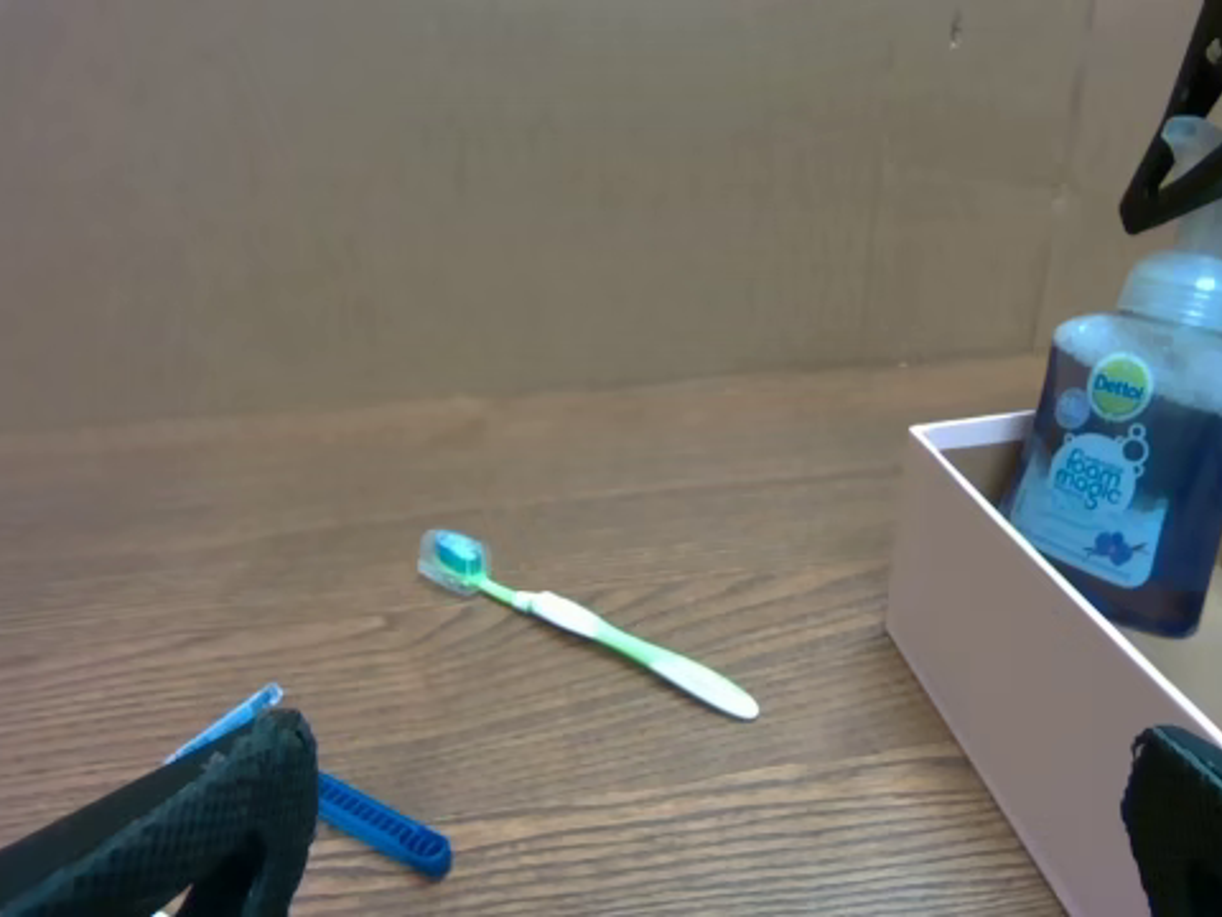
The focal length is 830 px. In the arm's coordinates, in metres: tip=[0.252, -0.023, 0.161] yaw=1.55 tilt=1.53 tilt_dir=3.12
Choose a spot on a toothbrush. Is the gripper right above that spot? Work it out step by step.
Toothbrush: at (451, 551)
Going straight down, the gripper lands: below the picture
Error right in the picture: about -0.129 m
Error up in the picture: about 0.257 m
Picture right, in the arm's axes = (cos(yaw), sin(yaw)) = (cos(1.55), sin(1.55)) = (0.021, 1.000)
Picture up, in the arm's axes = (-sin(yaw), cos(yaw)) = (-1.000, 0.021)
Move = error right * picture right + error up * picture up = -0.129 * (0.021, 1.000) + 0.257 * (-1.000, 0.021) = (-0.260, -0.124) m
Target = tip + move = (0.252, -0.023) + (-0.260, -0.124) = (-0.008, -0.147) m
Length of the move = sqrt((-0.260)^2 + (-0.124)^2) = 0.288 m
Lined up (within 0.02 m)? 0.288 >= 0.02, so no
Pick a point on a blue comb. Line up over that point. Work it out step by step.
Blue comb: at (350, 811)
Going straight down, the gripper lands: below the picture
Error right in the picture: about -0.129 m
Error up in the picture: about 0.124 m
Picture right, in the arm's axes = (cos(yaw), sin(yaw)) = (cos(1.55), sin(1.55)) = (0.021, 1.000)
Picture up, in the arm's axes = (-sin(yaw), cos(yaw)) = (-1.000, 0.021)
Move = error right * picture right + error up * picture up = -0.129 * (0.021, 1.000) + 0.124 * (-1.000, 0.021) = (-0.127, -0.126) m
Target = tip + move = (0.252, -0.023) + (-0.127, -0.126) = (0.125, -0.149) m
Length of the move = sqrt((-0.127)^2 + (-0.126)^2) = 0.179 m
Lined up before moving (within 0.02 m)? 0.179 >= 0.02, so no
